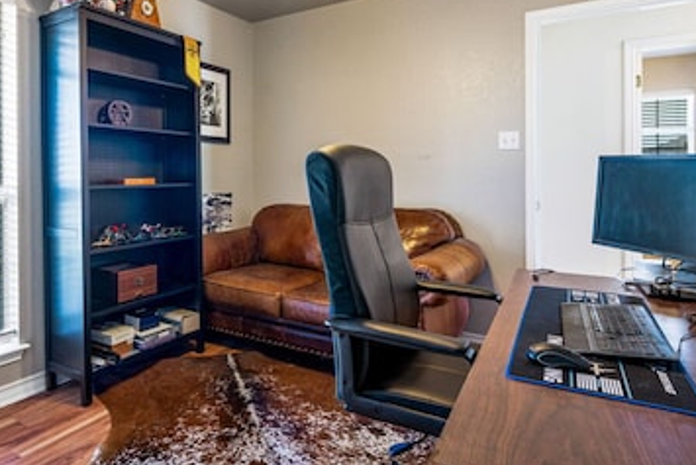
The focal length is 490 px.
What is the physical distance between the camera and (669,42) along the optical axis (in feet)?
13.2

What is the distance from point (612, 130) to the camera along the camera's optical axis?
4193 mm

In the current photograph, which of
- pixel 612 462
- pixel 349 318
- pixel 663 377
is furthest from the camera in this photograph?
pixel 349 318

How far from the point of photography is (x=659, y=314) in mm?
1672

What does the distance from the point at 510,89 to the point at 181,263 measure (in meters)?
2.35

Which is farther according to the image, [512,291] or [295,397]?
[295,397]

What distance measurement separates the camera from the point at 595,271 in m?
4.34

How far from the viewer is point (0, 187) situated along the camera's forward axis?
2.15 m

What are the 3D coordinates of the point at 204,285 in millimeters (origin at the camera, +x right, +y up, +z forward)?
(-933, -331, 3100)

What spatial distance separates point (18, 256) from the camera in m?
2.23

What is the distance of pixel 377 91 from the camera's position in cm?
361

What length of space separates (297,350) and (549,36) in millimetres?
3239

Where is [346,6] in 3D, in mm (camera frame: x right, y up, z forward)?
(-32, 1699, 3605)

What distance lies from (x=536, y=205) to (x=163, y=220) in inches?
91.5

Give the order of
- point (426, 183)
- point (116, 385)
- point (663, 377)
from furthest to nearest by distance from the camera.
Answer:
point (426, 183)
point (116, 385)
point (663, 377)

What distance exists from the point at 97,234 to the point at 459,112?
2426 millimetres

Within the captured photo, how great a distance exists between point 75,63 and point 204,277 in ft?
5.10

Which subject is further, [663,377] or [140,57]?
[140,57]

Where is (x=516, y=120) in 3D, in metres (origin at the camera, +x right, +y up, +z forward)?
(0.99, 0.72, 3.28)

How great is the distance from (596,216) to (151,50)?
251 centimetres

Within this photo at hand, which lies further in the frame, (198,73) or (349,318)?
(198,73)

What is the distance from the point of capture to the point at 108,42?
8.48 feet

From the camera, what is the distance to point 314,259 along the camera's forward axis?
3.46m
